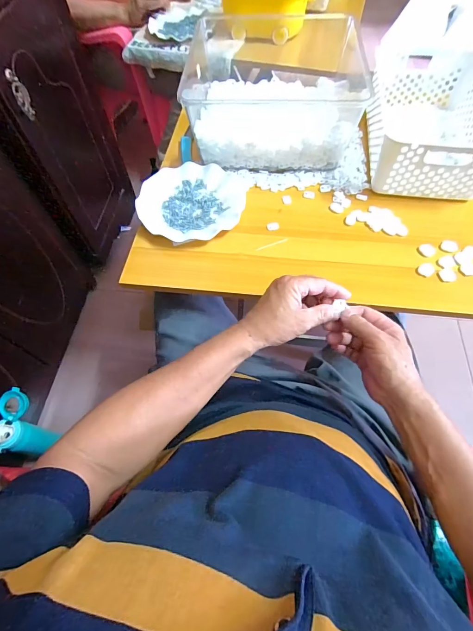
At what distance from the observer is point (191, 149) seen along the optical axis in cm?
66.1

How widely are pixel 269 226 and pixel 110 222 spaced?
72.2 centimetres

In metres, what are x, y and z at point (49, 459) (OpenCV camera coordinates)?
(-0.178, 0.137, 0.312)

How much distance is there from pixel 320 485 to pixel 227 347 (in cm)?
16.6

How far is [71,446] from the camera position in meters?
0.32

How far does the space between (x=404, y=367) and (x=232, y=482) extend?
223mm

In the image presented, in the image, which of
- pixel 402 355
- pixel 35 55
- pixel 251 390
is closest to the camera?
pixel 402 355

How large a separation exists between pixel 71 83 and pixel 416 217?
2.869ft

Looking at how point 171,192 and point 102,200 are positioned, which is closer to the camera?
point 171,192

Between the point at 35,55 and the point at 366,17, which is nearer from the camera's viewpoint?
the point at 35,55

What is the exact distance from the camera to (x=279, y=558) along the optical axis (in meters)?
0.21

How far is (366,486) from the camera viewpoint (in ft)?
0.97

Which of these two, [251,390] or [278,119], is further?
[278,119]

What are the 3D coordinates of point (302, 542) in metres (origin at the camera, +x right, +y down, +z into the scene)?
(0.046, 0.159, 0.228)

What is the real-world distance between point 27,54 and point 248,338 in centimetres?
78.5

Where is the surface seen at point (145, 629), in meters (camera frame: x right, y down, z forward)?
(-0.044, 0.150, 0.156)

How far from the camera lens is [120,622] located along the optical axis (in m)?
0.16

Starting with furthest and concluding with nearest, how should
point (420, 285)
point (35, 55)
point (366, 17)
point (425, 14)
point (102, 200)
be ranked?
point (366, 17) > point (425, 14) > point (102, 200) > point (35, 55) > point (420, 285)

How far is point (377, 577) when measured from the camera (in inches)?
8.72

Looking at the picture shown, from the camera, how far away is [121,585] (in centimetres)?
17.3

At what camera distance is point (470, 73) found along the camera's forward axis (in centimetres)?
62.5

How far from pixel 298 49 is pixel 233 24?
0.603 ft

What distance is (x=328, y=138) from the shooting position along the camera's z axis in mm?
546
